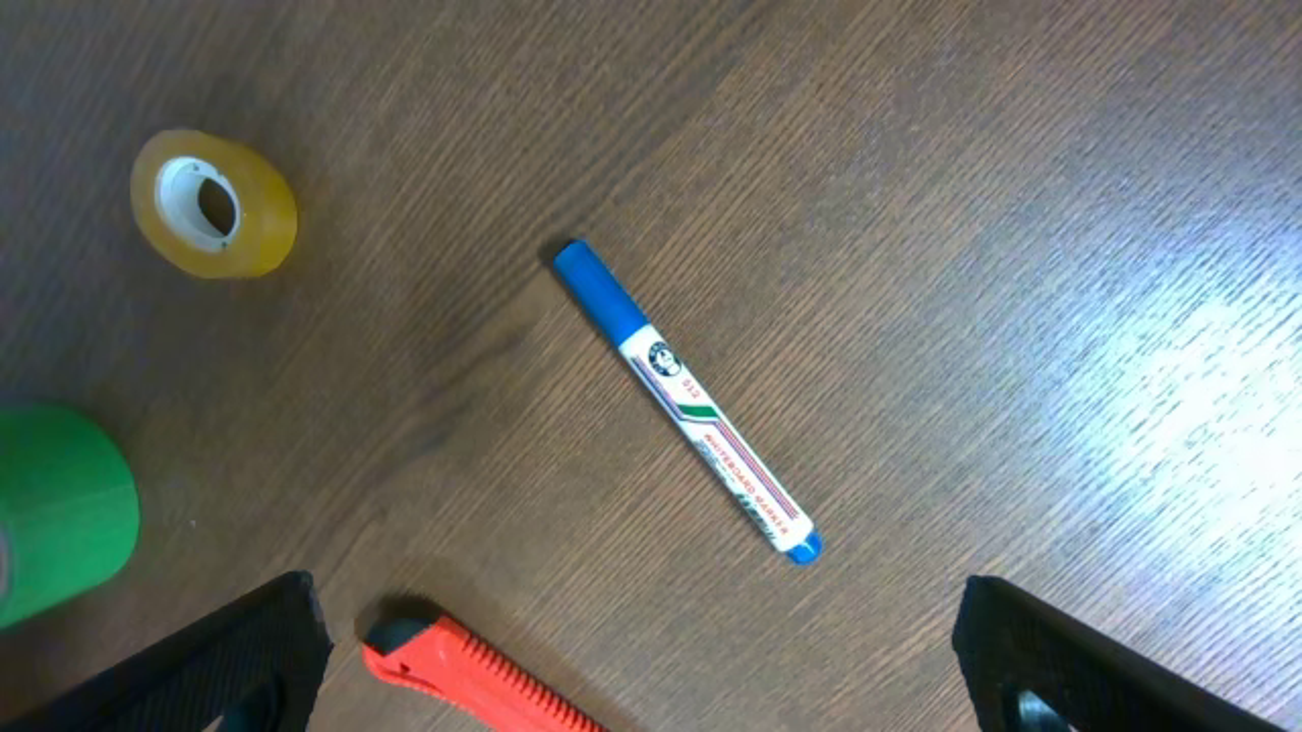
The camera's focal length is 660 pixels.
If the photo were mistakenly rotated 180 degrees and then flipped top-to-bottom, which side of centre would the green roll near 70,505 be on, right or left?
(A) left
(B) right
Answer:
(B)
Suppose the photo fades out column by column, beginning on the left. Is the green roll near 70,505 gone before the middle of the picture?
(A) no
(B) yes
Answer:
(B)
